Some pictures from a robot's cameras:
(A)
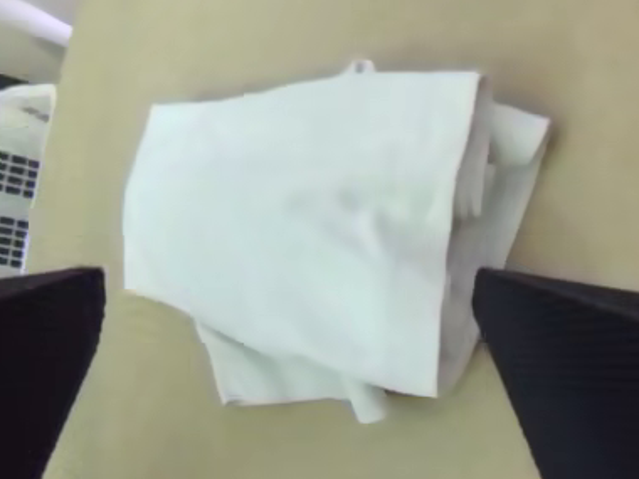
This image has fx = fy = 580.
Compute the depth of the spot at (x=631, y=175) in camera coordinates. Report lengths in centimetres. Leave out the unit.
25.1
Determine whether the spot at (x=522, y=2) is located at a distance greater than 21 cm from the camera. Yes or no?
yes
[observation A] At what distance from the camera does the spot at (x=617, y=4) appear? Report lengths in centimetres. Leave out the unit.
25.4
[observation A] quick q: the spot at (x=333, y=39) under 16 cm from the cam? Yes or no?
no
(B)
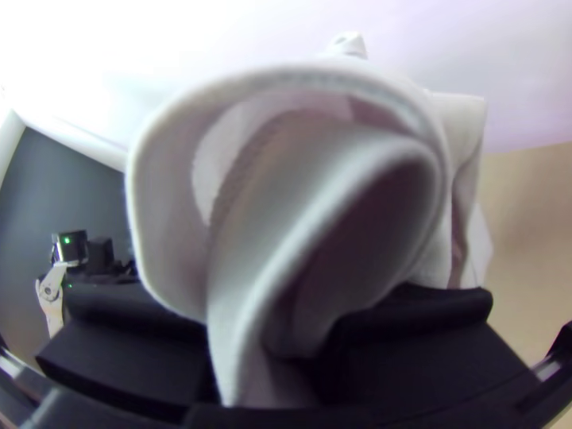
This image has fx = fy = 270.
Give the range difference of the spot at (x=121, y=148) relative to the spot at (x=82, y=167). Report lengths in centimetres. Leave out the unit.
-28.6
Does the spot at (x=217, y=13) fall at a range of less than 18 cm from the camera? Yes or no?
no
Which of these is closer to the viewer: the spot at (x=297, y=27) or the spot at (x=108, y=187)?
spot at (x=297, y=27)
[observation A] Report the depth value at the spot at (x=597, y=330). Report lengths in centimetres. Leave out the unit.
7.1
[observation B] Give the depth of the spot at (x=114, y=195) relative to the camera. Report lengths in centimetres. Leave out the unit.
140.4
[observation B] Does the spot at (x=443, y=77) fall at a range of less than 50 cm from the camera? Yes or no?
yes
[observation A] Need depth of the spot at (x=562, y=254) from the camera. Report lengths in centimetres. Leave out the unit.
27.3
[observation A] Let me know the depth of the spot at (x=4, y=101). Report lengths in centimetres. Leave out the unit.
94.5
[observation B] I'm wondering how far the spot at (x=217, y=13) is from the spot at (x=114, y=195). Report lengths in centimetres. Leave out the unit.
144.9
